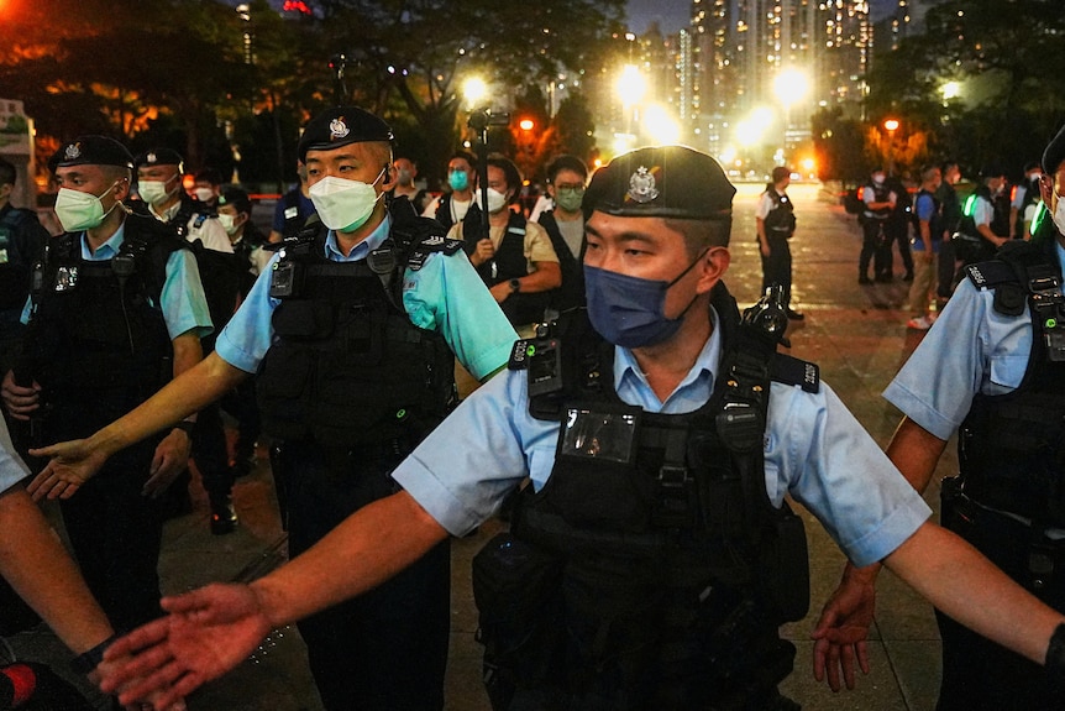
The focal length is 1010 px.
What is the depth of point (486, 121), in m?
6.55
